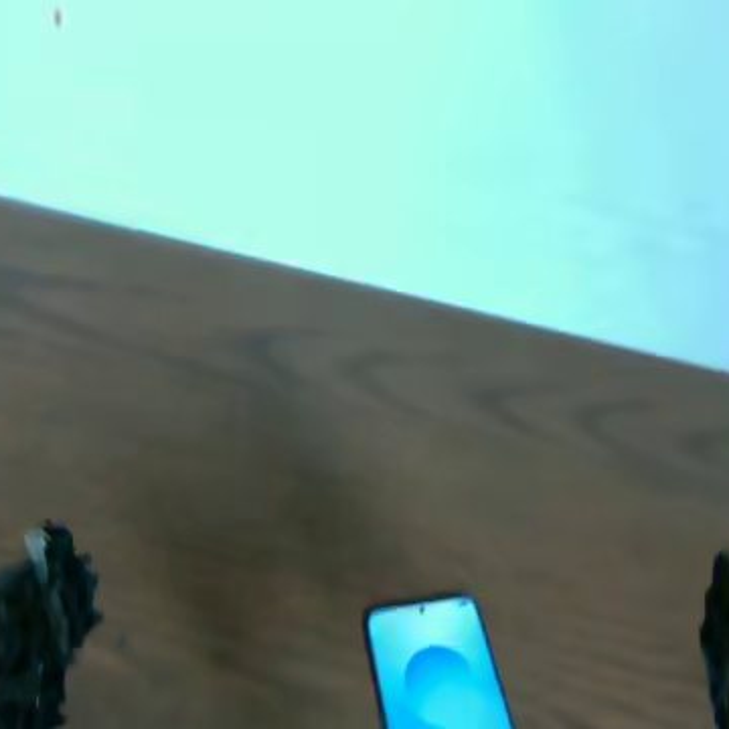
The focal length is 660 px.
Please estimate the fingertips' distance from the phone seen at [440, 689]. 32.6 cm
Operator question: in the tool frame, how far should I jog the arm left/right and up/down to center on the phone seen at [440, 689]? 2.2 cm right / 26.5 cm down
